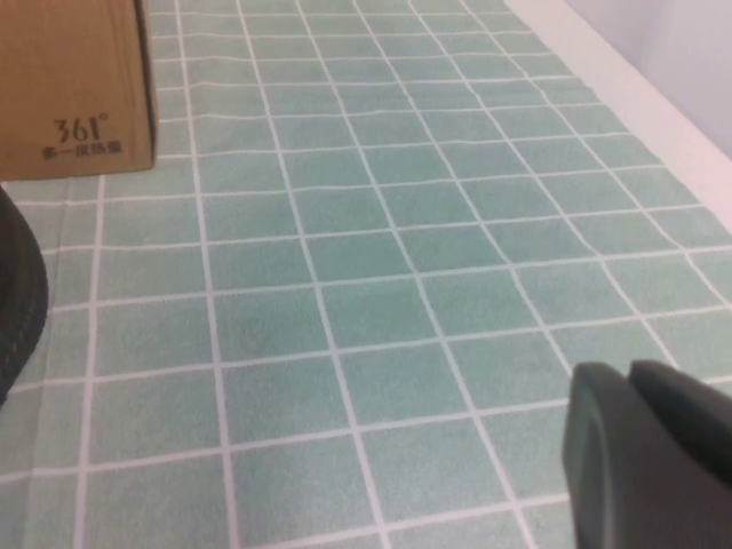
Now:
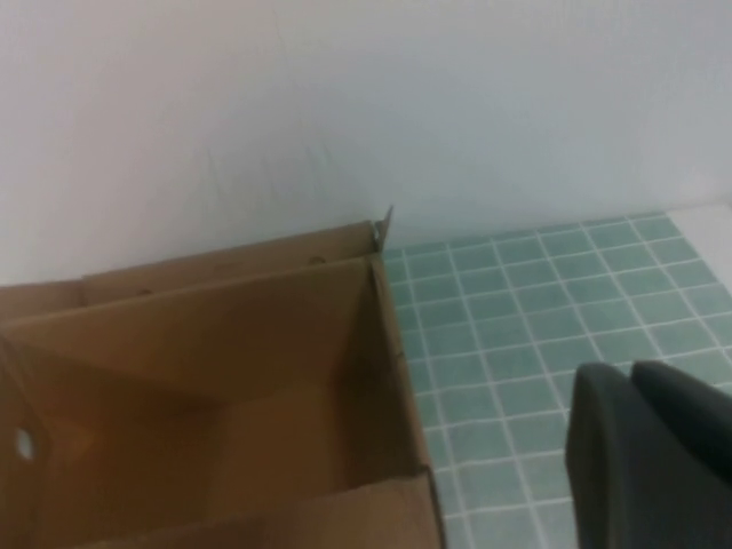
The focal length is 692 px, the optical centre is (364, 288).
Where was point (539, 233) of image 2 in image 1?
out of view
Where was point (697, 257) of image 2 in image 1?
out of view
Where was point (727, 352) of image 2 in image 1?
out of view
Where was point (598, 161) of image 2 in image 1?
out of view
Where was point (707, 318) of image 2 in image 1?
out of view
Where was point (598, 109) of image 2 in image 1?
out of view
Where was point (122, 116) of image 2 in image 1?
out of view
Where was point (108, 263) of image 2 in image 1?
out of view
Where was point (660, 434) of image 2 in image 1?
on the gripper
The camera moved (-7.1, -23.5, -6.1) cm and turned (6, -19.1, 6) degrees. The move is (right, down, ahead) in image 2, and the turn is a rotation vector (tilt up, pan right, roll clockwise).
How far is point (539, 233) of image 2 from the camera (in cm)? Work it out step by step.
Match in image 1: out of view, so can't triangulate
Depth by eye ~ 64.9 cm
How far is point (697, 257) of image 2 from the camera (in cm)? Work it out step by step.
Match in image 1: out of view, so can't triangulate
Depth by eye ~ 57.8 cm
